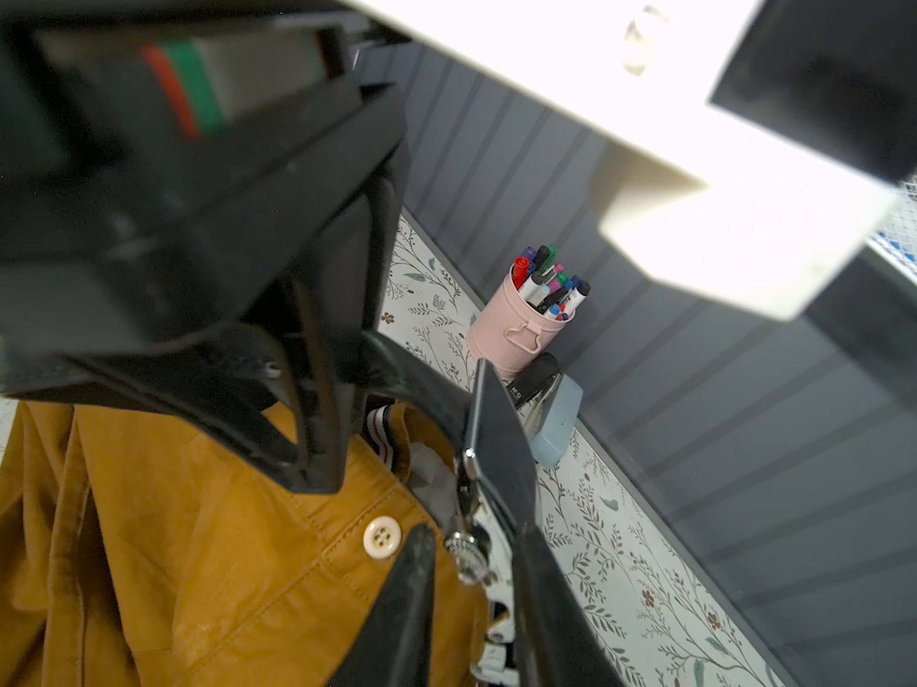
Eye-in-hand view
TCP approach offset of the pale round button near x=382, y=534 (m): 0.051
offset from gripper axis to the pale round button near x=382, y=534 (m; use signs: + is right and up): -0.040, -0.065
